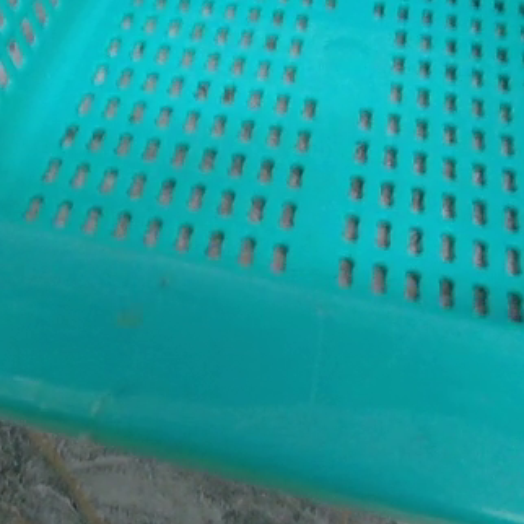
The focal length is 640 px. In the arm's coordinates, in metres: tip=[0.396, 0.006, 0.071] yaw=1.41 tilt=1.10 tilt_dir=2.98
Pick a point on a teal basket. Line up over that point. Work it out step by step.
Teal basket: at (277, 173)
Where the gripper would land: (199, 491)
Offset right in the image: about 0.025 m
Offset up in the image: about 0.109 m
Image right, in the arm's axes = (cos(yaw), sin(yaw)) = (cos(1.41), sin(1.41)) = (0.160, 0.987)
Image up, in the arm's axes = (-sin(yaw), cos(yaw)) = (-0.987, 0.160)
Move = offset right * image right + offset up * image up = 0.025 * (0.160, 0.987) + 0.109 * (-0.987, 0.160) = (-0.104, 0.042) m
New position = tip + move = (0.396, 0.006) + (-0.104, 0.042) = (0.292, 0.048) m
Length of the move = sqrt((-0.104)^2 + 0.042^2) = 0.112 m
Lined up before the move (within 0.02 m)? 0.112 >= 0.02, so no
